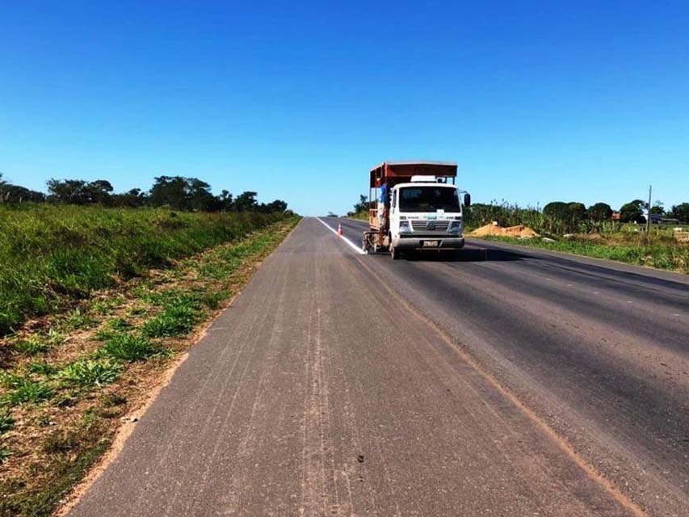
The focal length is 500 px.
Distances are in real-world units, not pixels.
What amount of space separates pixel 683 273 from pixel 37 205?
35.0 metres

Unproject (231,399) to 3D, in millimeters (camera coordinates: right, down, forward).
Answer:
(-996, 1242, 4371)

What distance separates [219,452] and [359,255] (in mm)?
15360

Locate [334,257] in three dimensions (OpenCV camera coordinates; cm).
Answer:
(-35, -4, 1776)

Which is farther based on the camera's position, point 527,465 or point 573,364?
point 573,364

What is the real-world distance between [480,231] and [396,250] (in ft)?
73.3

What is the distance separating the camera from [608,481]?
2.99 m

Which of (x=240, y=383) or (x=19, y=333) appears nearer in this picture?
(x=240, y=383)

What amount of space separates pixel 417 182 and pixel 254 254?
692cm

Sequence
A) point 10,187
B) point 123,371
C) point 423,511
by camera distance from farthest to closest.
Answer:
point 10,187 → point 123,371 → point 423,511

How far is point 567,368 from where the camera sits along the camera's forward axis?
5.20m

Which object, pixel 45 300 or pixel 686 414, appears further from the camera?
pixel 45 300

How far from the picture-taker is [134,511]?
274 cm

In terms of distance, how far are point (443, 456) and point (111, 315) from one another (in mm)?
6170

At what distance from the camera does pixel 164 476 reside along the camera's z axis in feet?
10.2

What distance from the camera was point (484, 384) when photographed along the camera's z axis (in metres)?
4.72

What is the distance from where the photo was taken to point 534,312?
818cm

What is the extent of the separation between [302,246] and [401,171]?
6.89 meters

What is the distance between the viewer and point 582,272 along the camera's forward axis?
13.9 m

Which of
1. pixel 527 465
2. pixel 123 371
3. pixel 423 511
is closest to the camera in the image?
pixel 423 511

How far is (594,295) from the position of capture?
9.98m

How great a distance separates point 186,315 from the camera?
7724 mm

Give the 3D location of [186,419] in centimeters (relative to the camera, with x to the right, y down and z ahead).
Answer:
(-126, 128, 395)
